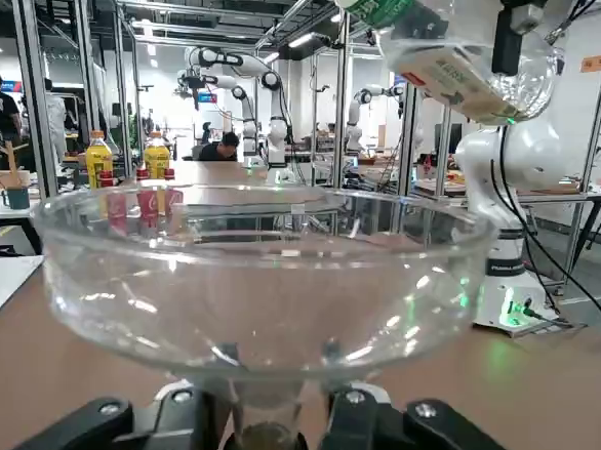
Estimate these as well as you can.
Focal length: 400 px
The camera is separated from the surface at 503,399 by 58.1 centimeters.
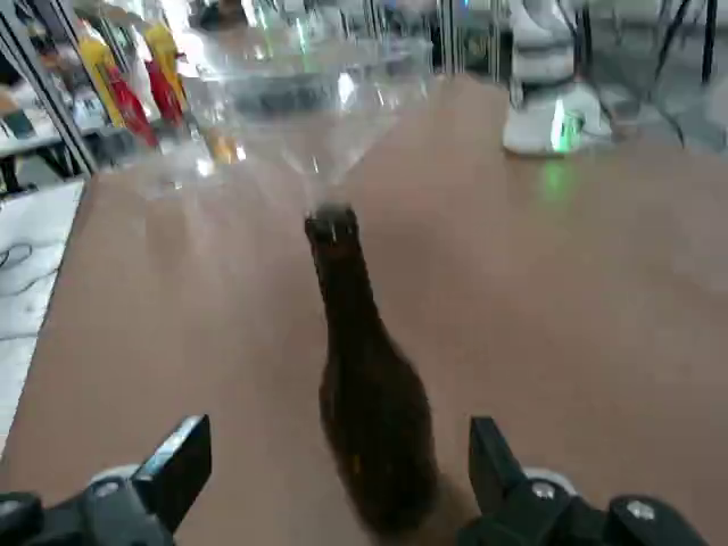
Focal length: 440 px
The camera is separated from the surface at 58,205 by 108.2 centimeters.
